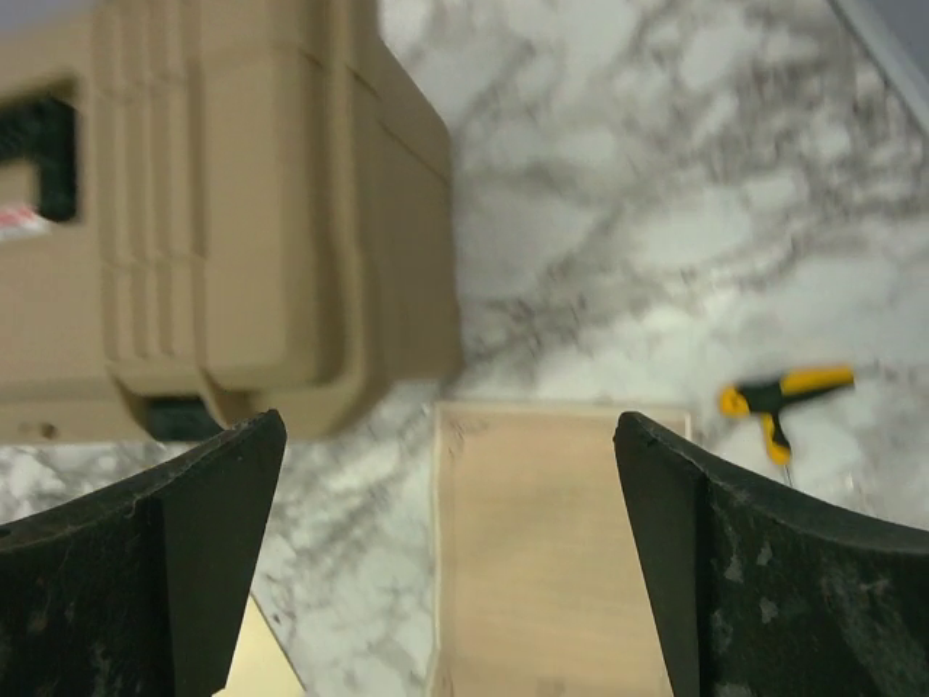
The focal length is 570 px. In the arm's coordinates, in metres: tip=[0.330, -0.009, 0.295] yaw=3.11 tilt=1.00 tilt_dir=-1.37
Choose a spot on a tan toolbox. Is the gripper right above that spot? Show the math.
Tan toolbox: at (227, 253)
Where the gripper would land: (599, 411)
Gap right in the picture ≈ -0.128 m
Gap up in the picture ≈ 0.075 m
Picture right, in the arm's axes = (cos(yaw), sin(yaw)) = (cos(3.11), sin(3.11)) = (-1.000, 0.032)
Picture up, in the arm's axes = (-sin(yaw), cos(yaw)) = (-0.032, -1.000)
Move = gap right * picture right + gap up * picture up = -0.128 * (-1.000, 0.032) + 0.075 * (-0.032, -1.000) = (0.126, -0.079) m
New position = tip + move = (0.330, -0.009) + (0.126, -0.079) = (0.456, -0.088) m
Length of the move = sqrt(0.126^2 + (-0.079)^2) = 0.149 m
Lined up (within 0.02 m)? 0.149 >= 0.02, so no
